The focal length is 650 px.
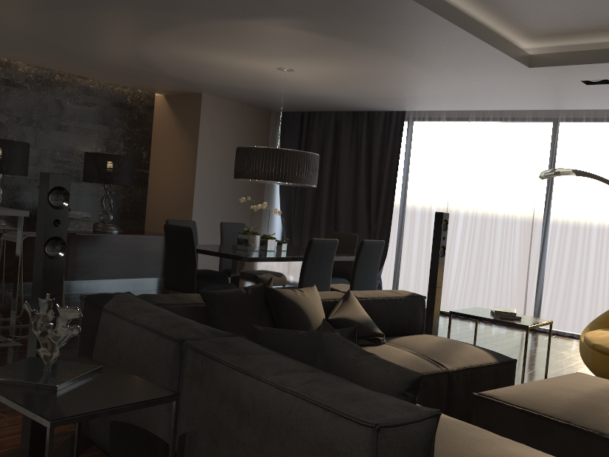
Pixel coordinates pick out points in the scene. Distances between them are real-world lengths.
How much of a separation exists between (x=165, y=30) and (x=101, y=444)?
3.36 m

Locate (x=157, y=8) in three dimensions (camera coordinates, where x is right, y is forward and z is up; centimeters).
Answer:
(-102, 460, 153)

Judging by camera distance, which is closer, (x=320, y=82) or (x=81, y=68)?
(x=320, y=82)

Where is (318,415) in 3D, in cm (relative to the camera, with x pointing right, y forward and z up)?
(4, 186, -54)

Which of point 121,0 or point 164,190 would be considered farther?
point 164,190

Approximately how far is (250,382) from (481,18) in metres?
3.52

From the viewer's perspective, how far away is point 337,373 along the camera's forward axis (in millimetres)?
2247

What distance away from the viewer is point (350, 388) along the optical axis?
1.95m

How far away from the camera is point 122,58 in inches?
257

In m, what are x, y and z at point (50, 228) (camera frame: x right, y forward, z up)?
(-1.01, 2.67, 0.00)

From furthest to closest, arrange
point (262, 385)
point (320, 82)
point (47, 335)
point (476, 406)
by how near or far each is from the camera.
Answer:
point (320, 82), point (476, 406), point (47, 335), point (262, 385)

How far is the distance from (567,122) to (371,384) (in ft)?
20.0

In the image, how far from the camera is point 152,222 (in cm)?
878

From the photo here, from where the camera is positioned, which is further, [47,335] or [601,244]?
[601,244]

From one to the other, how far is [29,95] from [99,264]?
2074 mm

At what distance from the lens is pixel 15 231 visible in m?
5.95

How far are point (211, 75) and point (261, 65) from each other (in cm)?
99

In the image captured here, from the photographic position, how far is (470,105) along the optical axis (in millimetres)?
7157

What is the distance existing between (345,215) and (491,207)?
200cm

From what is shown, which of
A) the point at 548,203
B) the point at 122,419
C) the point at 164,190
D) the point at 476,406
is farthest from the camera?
the point at 164,190

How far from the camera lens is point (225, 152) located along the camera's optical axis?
859 centimetres

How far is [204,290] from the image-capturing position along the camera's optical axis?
5480 mm

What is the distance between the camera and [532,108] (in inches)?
273
